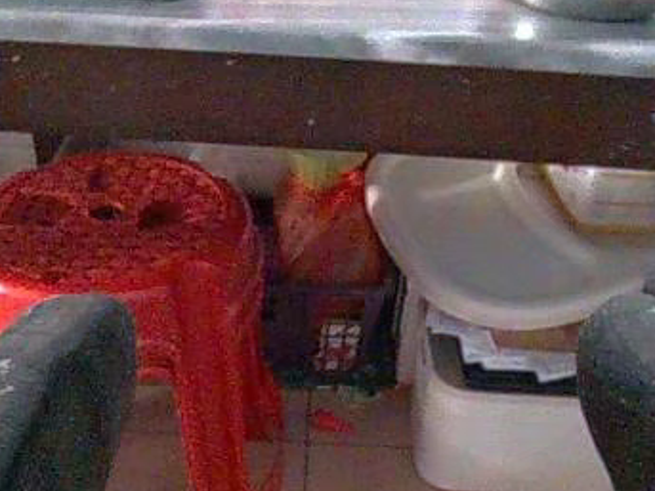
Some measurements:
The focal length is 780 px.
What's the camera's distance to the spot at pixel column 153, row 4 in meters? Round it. 0.51
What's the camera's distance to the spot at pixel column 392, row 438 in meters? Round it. 1.13
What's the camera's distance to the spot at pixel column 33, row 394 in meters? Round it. 0.07
